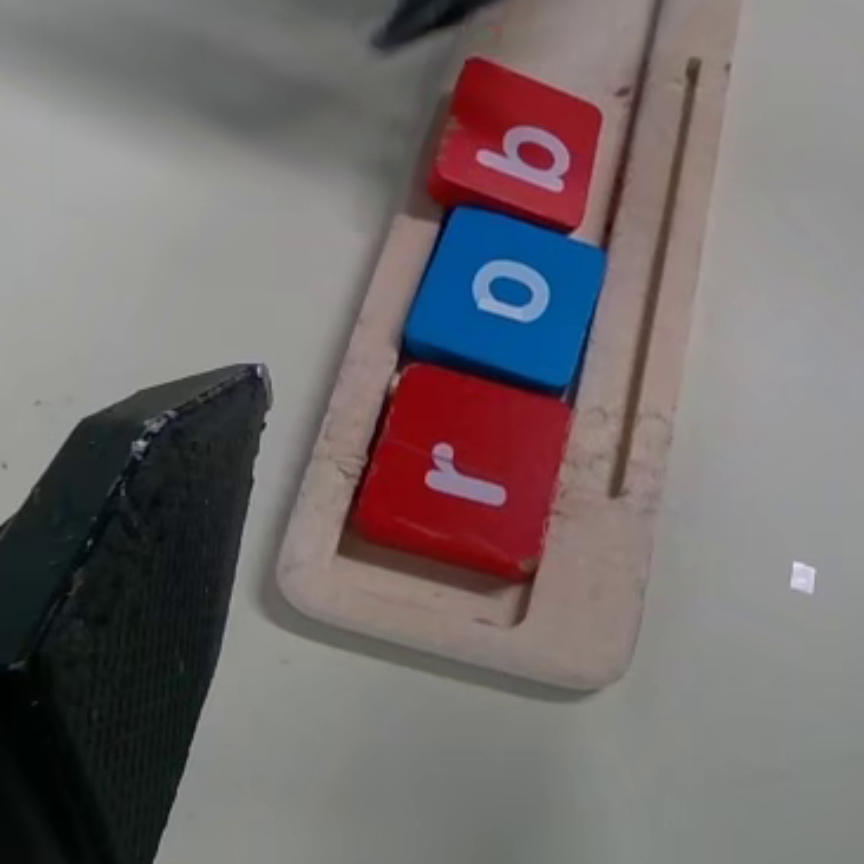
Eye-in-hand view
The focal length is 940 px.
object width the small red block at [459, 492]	1.2in
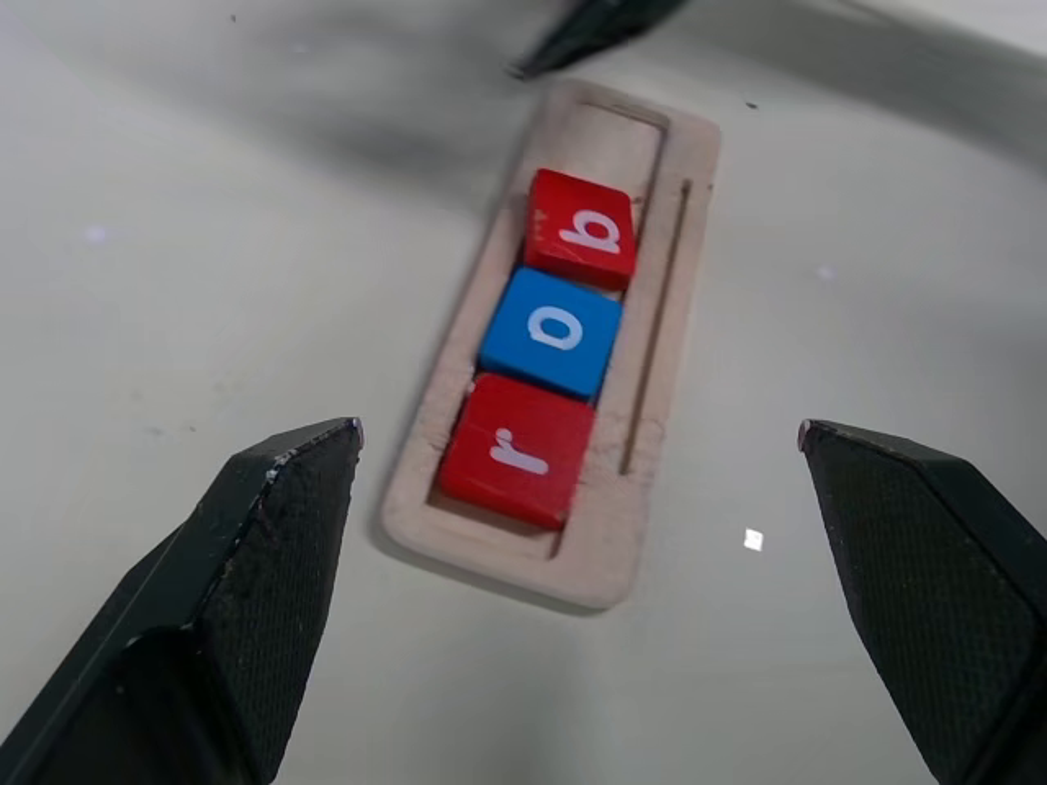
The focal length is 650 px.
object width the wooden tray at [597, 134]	2.4in
